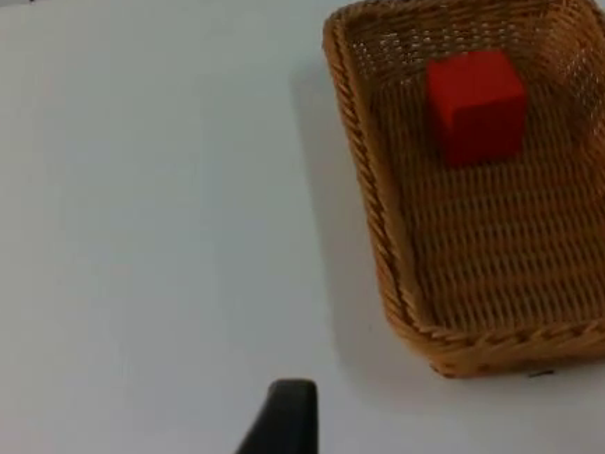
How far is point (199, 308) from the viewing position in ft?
1.647

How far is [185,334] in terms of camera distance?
1.607ft

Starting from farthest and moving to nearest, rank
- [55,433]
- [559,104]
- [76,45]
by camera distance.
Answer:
[76,45]
[559,104]
[55,433]

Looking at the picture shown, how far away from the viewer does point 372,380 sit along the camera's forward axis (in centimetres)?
46.3

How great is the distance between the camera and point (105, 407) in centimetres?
46.2

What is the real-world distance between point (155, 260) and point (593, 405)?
263 mm

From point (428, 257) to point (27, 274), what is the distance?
24.2 centimetres

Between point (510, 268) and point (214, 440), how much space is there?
19.1 cm

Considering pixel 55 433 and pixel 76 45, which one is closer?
pixel 55 433

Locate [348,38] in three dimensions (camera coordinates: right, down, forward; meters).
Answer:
(0.031, -0.127, 0.571)

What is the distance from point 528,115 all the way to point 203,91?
23.5 cm

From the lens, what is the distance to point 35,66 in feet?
2.174

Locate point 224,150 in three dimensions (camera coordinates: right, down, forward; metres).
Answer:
(-0.054, -0.053, 0.590)

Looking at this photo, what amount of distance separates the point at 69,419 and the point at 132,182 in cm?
17.4

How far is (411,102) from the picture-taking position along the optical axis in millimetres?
589

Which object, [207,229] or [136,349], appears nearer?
[136,349]

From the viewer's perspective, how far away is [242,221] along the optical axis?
21.45 inches

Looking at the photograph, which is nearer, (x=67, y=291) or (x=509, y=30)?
(x=67, y=291)

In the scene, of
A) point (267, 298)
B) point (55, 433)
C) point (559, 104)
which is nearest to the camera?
point (55, 433)

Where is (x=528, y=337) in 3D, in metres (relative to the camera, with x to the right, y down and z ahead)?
(0.107, 0.052, 0.405)

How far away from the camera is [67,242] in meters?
0.541

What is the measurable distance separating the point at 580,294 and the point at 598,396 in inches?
2.24

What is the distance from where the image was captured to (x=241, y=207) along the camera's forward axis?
0.553 meters
